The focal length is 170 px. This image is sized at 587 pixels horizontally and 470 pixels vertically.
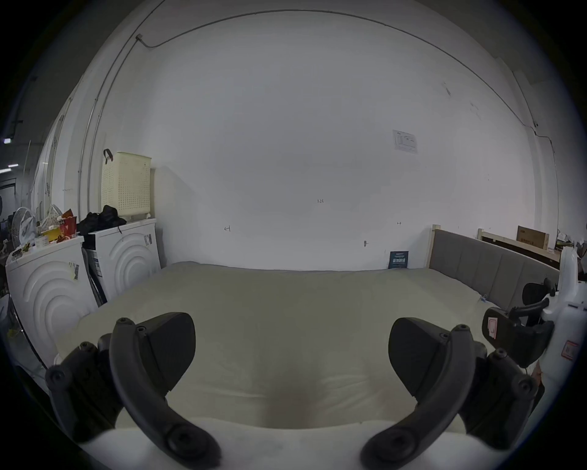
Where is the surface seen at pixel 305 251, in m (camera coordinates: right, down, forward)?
(0.082, 0.104, 1.183)

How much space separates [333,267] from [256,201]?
70.0 centimetres

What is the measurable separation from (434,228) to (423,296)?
680 mm

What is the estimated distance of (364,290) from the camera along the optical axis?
0.855m

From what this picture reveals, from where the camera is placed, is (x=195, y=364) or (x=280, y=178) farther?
(x=280, y=178)

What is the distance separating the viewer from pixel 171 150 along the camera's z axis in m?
1.058

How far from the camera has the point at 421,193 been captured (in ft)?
3.560

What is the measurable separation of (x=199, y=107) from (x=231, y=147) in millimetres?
516

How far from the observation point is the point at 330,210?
1133 mm

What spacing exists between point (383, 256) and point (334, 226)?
456 millimetres

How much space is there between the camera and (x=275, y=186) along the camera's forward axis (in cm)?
111.0

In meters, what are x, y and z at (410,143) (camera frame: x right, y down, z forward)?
(0.901, -0.710, 1.021)

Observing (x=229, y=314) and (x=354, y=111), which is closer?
(x=229, y=314)

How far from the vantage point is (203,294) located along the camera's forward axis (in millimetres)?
759

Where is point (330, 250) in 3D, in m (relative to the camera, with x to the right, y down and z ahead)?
(0.252, 0.101, 1.180)

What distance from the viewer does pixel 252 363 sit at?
0.403 metres

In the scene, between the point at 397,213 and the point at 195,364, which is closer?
the point at 195,364

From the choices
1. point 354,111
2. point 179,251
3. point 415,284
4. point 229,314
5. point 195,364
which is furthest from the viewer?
point 179,251

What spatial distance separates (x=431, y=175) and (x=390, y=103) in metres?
0.658

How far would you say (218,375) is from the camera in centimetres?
34.1

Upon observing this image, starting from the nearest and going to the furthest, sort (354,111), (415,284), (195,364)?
(195,364), (415,284), (354,111)

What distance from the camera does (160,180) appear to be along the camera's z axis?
3.629ft

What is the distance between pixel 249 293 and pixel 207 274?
1.265ft
